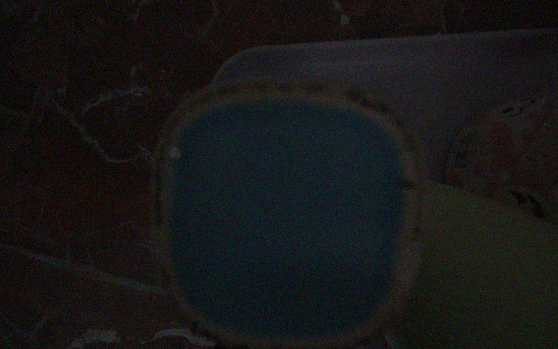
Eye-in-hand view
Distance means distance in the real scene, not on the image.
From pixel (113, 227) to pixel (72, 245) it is 3.9 centimeters.
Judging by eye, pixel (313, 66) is 12.9 centimeters from the camera.
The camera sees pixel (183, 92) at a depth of 13.9 centimeters.
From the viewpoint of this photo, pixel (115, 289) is 16.2 centimeters away.
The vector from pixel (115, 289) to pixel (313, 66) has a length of 22.3 centimeters.
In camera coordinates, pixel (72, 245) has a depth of 15.8 centimeters.
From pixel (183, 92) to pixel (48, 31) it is 10.2 centimeters.
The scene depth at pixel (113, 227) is 15.5 centimeters.
